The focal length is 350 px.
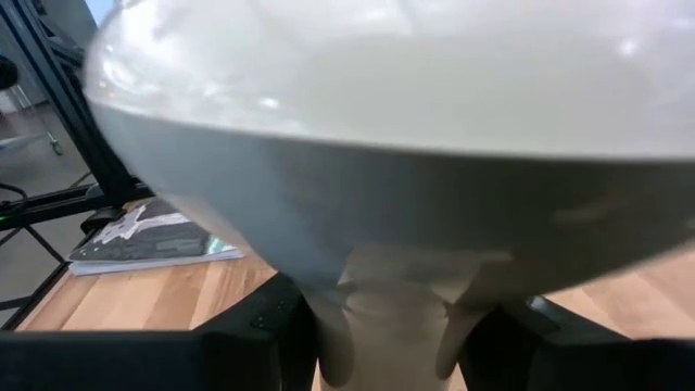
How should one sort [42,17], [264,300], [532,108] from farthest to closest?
[42,17] > [264,300] > [532,108]

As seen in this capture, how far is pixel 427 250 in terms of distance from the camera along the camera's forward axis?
0.051 m

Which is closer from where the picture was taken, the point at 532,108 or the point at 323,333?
the point at 532,108

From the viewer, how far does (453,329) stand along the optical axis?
0.230 feet

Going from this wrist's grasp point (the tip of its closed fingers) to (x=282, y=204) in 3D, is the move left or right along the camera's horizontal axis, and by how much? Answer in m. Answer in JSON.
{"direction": "left", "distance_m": 0.020}

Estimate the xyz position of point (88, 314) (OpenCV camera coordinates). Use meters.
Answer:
(-0.251, 0.112, 0.335)

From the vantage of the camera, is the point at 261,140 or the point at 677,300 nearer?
the point at 261,140

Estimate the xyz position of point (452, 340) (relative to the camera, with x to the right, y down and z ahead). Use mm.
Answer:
(21, 29, 73)

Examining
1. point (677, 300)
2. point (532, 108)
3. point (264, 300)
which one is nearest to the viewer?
point (532, 108)

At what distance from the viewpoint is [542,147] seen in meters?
0.045

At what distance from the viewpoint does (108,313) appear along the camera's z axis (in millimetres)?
331

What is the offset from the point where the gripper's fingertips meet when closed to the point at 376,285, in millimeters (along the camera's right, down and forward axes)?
(-6, -4, -51)

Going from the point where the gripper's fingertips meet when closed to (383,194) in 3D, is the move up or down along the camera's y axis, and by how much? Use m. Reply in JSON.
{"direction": "up", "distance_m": 0.019}

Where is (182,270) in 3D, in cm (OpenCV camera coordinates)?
(-17.4, 7.6, 36.6)

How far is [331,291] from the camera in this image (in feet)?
0.208

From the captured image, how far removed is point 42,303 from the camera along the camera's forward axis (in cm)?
36.4

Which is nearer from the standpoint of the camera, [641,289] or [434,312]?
[434,312]

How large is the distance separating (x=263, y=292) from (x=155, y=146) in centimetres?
3.5

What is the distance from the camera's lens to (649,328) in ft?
0.725

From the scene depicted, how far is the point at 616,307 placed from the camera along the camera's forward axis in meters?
0.238

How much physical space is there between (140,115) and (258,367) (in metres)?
0.040

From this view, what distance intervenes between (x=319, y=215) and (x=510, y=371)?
48mm

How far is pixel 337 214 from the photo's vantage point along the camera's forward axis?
50 millimetres

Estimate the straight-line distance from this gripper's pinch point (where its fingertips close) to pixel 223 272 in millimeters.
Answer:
284

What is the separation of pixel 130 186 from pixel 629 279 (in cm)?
62.9

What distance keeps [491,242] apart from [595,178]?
0.016 metres

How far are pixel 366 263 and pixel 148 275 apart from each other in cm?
39.2
